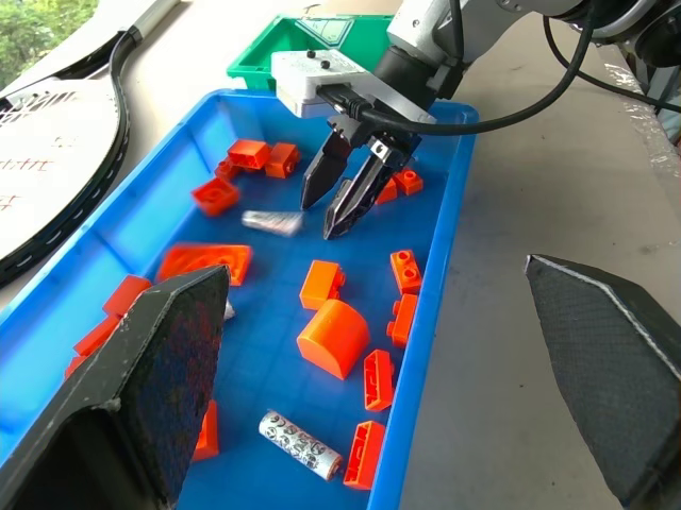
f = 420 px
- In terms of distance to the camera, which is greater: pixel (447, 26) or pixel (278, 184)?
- Pixel (278, 184).
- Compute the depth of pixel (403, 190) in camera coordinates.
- 31.4 centimetres.
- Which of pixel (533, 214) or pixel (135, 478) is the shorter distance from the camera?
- Pixel (135, 478).
